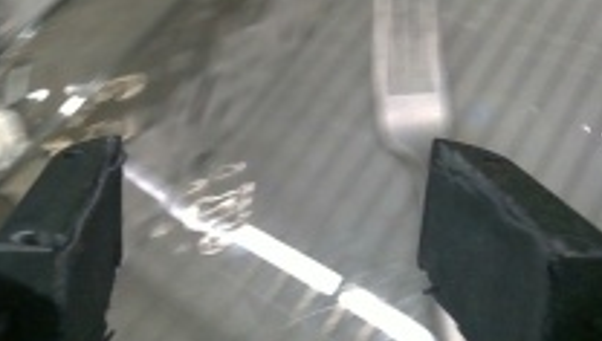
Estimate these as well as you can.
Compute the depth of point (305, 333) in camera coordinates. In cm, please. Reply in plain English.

Depth: 20 centimeters.

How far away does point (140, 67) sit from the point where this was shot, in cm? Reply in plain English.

The depth is 17 centimeters.

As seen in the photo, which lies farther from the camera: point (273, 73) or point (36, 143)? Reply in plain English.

It would be point (273, 73).

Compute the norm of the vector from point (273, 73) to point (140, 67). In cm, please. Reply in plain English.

I get 8 centimeters.

